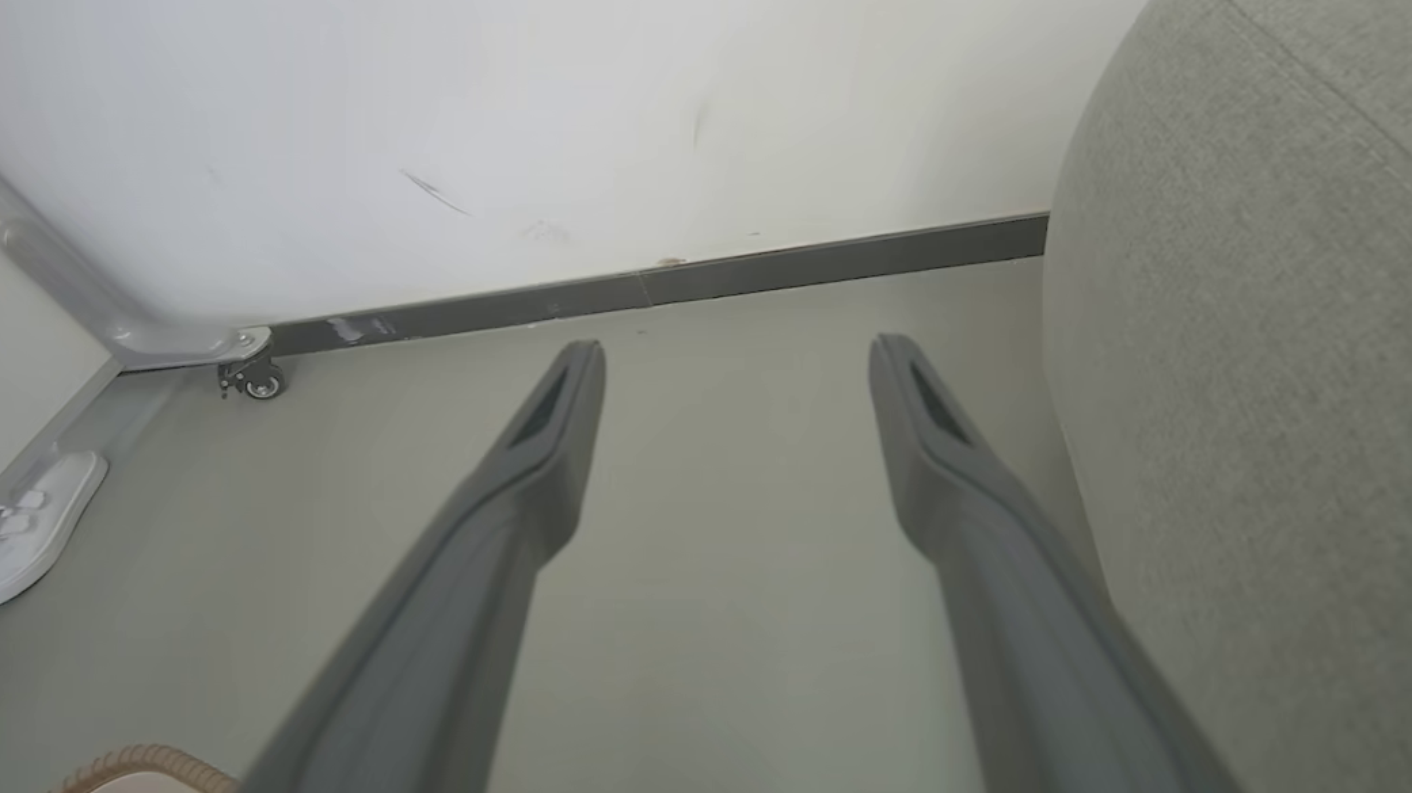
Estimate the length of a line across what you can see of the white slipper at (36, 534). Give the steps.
Actual size ≈ 6.9 cm
Endpoints: (10, 505), (57, 558)
Apparent size = √((57 − 10)² + (558 − 505)²) = 71 px
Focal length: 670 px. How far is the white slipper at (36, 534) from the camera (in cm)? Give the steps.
Depth = focal length × actual size ÷ apparent size = 670 × 6.9 ÷ 71 = 65.1 cm
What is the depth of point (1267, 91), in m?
0.184
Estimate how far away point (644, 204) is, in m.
0.607
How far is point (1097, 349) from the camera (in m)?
0.274
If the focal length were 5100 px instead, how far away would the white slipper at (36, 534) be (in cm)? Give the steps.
Depth = focal length × actual size ÷ apparent size = 5100 × 6.9 ÷ 71 = 495.6 cm
